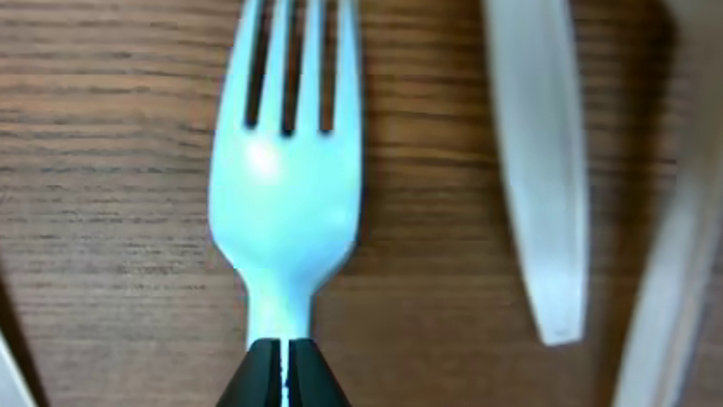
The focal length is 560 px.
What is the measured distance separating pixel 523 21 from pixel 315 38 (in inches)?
1.27

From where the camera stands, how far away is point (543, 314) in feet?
0.38

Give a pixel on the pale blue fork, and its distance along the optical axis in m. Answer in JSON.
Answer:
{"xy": [287, 182], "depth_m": 0.093}

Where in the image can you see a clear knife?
[530, 96]

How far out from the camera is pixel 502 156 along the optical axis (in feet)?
0.33

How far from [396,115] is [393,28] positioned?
15 mm

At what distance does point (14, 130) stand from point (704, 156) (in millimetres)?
122

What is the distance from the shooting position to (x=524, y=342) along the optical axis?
122mm

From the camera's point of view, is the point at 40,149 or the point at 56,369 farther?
the point at 56,369

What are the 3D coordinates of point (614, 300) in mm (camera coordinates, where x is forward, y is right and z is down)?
(119, 49, 19)

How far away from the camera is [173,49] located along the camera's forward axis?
91 mm

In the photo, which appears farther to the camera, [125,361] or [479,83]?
[125,361]

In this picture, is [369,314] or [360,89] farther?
[369,314]

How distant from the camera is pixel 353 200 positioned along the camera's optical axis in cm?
9.7

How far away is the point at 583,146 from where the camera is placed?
105mm

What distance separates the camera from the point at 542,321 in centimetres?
11.7

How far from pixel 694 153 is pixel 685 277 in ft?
0.07

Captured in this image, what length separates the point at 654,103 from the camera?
10.2cm

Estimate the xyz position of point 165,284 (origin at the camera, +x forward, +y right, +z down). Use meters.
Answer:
(0.111, -0.040, 0.017)
